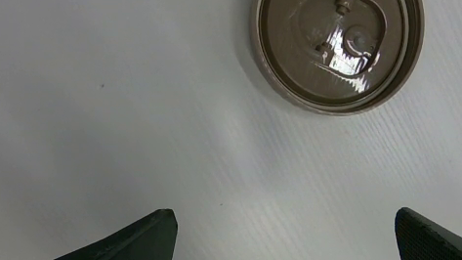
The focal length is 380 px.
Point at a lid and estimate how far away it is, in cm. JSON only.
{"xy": [338, 24], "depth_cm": 25.4}
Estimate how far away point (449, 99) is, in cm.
28.5
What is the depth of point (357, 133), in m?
0.27
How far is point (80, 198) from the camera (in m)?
0.24
